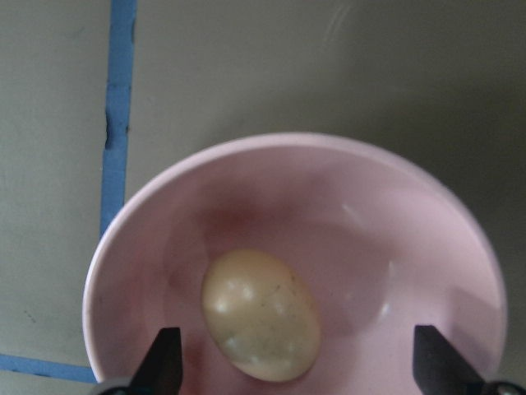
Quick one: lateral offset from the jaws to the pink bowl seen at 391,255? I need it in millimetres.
It comes to 39 mm right.
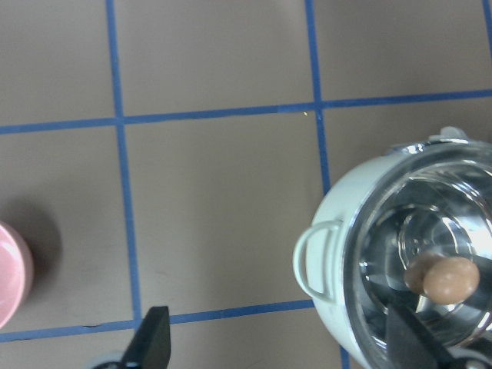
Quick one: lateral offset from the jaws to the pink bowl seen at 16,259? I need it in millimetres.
It comes to 274 mm left.
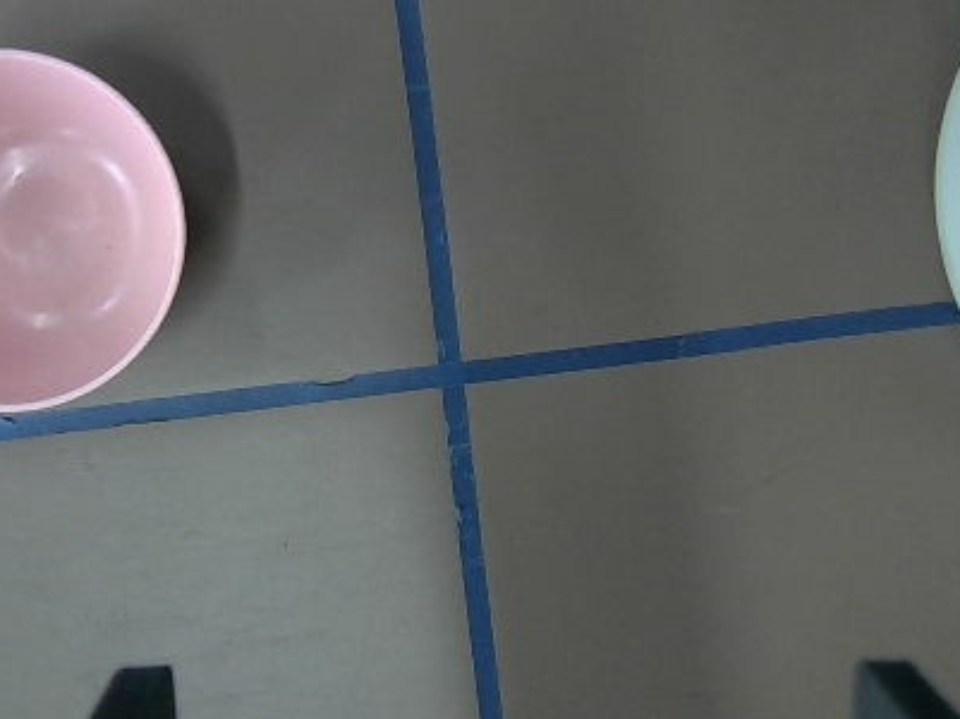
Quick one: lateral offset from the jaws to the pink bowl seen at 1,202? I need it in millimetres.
It comes to 186 mm left.
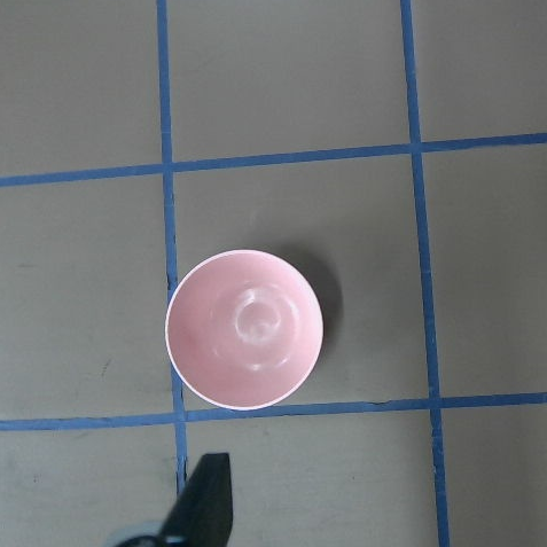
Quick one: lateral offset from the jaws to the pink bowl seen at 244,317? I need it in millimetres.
It comes to 109 mm left.
